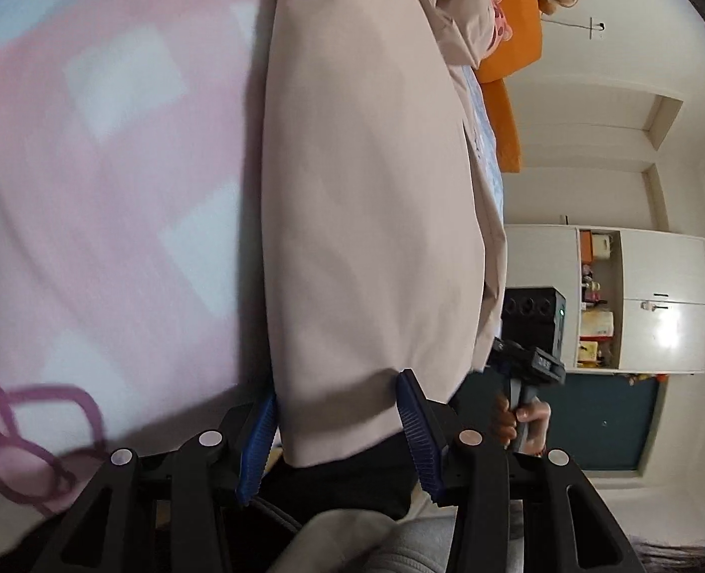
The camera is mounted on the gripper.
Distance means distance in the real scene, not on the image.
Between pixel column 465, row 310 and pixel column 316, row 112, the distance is 14.5 centimeters.
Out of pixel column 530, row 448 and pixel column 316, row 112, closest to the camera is pixel column 316, row 112.
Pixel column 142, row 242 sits 7.0 centimeters from the camera.
